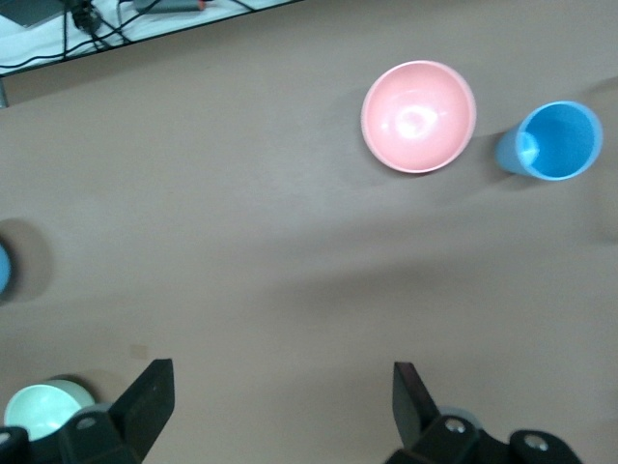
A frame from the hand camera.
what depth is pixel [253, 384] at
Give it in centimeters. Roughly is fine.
58 centimeters
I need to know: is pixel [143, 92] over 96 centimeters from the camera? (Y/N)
N
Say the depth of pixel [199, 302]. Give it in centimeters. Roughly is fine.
58 centimeters
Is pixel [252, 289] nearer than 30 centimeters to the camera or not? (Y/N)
N
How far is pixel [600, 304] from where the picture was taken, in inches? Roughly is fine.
20 inches
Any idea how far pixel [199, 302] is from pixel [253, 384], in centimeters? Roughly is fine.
15 centimeters
